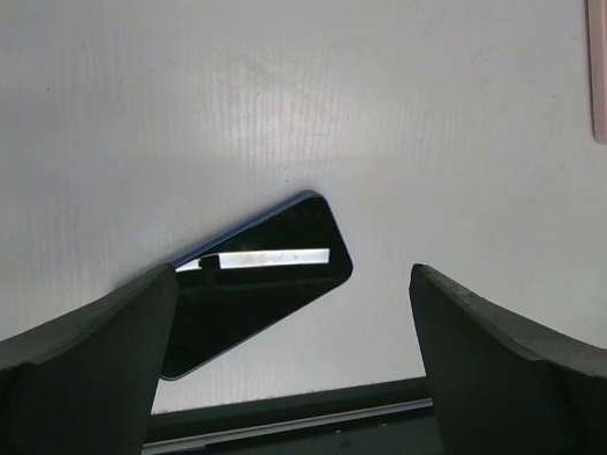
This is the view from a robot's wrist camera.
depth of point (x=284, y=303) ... 12 in
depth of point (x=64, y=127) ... 10 in
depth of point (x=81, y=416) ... 3 in
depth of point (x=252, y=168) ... 11 in
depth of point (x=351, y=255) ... 13 in
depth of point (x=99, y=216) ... 10 in
